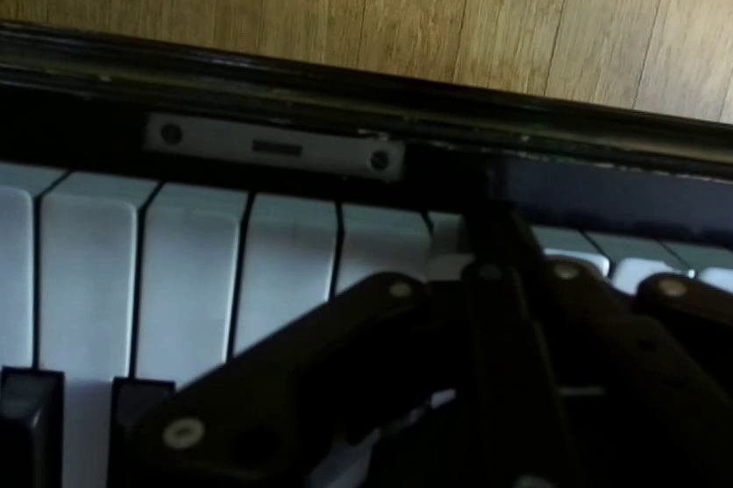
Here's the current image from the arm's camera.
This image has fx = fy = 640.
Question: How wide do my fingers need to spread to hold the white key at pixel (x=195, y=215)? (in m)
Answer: Around 0.022 metres, I'd say.

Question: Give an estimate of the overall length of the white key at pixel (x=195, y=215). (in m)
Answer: About 0.050 metres.

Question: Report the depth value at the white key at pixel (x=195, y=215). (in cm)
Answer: Estimated at 15.4 centimetres.

